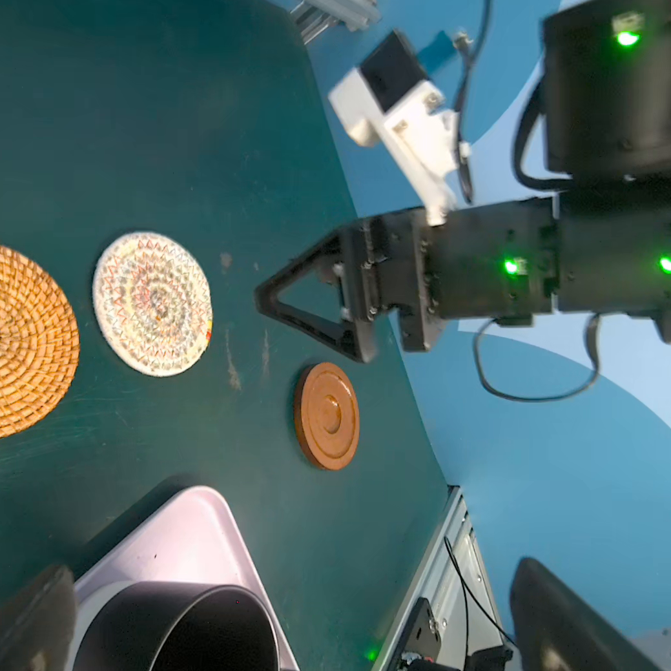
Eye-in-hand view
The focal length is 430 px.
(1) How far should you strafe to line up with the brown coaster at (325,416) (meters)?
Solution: 0.039m to the right
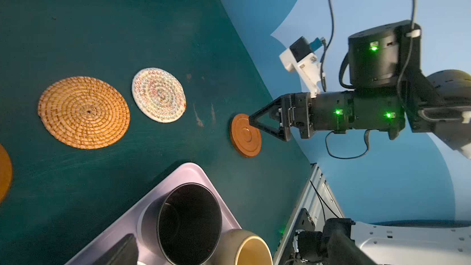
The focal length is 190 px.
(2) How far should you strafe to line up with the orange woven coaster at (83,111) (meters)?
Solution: 0.211m to the left
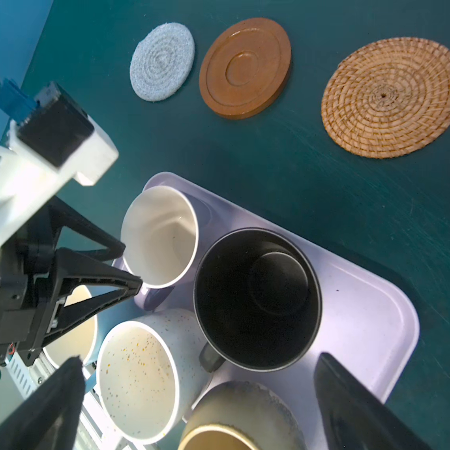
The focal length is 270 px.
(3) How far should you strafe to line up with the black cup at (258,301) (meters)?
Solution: 0.070m to the right
